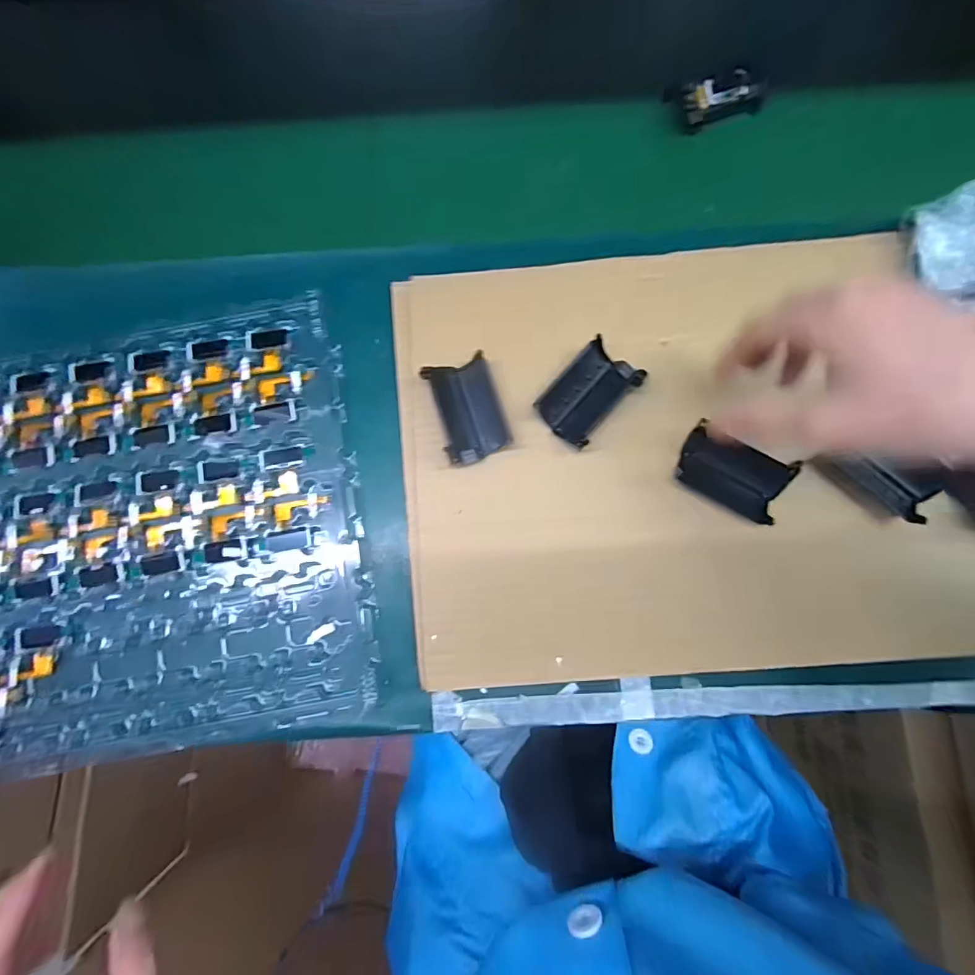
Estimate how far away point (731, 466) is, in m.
0.310
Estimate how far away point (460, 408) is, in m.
0.320
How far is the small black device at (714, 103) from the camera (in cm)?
37.8
